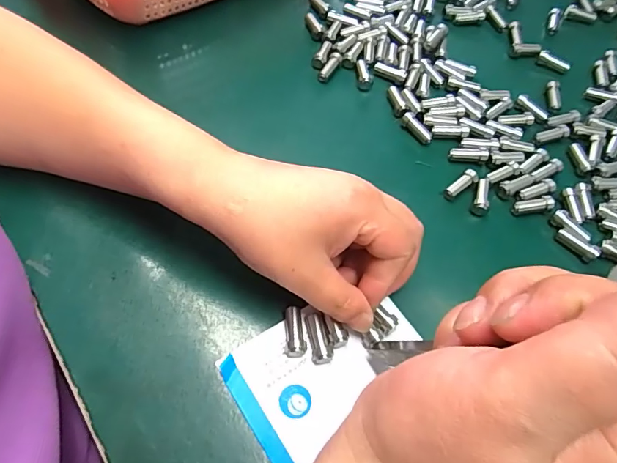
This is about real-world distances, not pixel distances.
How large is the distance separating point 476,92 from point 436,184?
95 millimetres

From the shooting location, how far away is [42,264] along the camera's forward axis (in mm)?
265

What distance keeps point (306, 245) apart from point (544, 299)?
0.378ft

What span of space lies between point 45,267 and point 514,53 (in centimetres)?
39.8

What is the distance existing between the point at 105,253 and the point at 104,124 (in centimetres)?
7.9

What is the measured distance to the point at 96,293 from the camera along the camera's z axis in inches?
10.15

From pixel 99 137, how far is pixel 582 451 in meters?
0.237

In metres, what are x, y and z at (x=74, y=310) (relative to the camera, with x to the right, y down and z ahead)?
(-0.130, 0.044, 0.253)

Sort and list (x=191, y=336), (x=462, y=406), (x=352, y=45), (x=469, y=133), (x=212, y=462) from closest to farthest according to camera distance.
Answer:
(x=462, y=406) → (x=212, y=462) → (x=191, y=336) → (x=469, y=133) → (x=352, y=45)

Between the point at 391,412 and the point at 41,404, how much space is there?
0.180m

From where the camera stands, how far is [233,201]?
0.216 meters

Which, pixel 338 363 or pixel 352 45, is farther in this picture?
pixel 352 45

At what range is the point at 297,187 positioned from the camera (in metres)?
0.220

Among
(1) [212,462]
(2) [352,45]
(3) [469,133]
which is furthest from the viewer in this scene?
(2) [352,45]

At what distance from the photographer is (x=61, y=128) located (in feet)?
0.792

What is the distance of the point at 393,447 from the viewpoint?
0.129m

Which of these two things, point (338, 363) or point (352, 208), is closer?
point (352, 208)

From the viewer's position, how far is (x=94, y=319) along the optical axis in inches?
9.90

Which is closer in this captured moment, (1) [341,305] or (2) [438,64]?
(1) [341,305]

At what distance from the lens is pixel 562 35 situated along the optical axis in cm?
42.6

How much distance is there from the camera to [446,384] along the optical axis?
12.1 centimetres

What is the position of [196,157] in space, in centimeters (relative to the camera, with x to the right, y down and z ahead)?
(-5.5, -3.7, 22.4)

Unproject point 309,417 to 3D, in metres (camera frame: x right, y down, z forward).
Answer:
(0.001, 0.096, 0.234)
